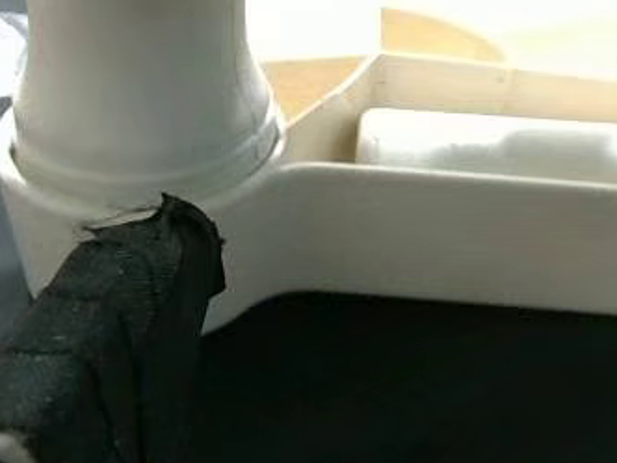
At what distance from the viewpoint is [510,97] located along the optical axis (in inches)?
7.83

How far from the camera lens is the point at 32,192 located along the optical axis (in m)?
0.166

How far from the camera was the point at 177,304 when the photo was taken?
0.284 ft

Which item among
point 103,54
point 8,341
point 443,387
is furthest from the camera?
point 443,387

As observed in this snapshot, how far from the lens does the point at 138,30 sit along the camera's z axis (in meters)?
0.141

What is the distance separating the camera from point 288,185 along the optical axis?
155mm

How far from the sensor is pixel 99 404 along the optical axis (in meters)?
0.070

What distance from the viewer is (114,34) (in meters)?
0.141

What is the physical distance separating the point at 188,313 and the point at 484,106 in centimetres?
13.2

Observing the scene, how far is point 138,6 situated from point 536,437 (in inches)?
5.42

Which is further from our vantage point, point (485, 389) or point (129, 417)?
point (485, 389)

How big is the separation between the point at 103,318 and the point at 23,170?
0.352 feet

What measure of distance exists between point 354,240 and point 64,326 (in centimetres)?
10.3

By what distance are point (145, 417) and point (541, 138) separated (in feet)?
0.441

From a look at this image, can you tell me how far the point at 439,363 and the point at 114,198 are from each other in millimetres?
85

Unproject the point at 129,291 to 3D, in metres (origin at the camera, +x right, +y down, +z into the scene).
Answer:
(-0.017, 0.006, 0.078)

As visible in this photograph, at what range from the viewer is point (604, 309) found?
0.194 metres

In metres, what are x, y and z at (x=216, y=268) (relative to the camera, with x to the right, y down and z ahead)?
(-0.012, 0.005, 0.105)

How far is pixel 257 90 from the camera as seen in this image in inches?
6.14

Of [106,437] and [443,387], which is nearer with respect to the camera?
[106,437]

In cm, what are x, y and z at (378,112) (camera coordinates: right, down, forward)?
(1.8, -3.1, 19.4)

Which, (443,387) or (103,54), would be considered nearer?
(103,54)

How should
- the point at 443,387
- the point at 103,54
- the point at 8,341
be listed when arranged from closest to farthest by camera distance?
1. the point at 8,341
2. the point at 103,54
3. the point at 443,387
